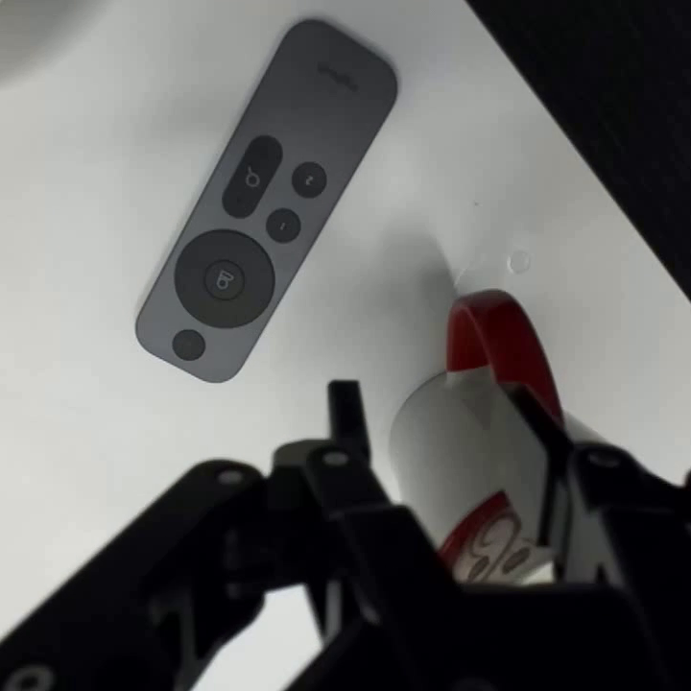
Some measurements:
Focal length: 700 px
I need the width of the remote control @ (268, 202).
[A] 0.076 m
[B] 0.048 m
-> [B] 0.048 m
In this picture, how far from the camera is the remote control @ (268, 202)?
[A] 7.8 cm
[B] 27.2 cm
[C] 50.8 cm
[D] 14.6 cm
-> [B] 27.2 cm
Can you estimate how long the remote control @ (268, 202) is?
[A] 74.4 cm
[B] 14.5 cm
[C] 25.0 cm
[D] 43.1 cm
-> [B] 14.5 cm
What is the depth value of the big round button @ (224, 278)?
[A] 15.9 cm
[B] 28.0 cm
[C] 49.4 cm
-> [B] 28.0 cm
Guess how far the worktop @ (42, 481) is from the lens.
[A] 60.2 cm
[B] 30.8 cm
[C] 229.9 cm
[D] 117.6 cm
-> [B] 30.8 cm
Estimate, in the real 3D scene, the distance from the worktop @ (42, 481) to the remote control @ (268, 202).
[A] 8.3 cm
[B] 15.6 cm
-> [B] 15.6 cm
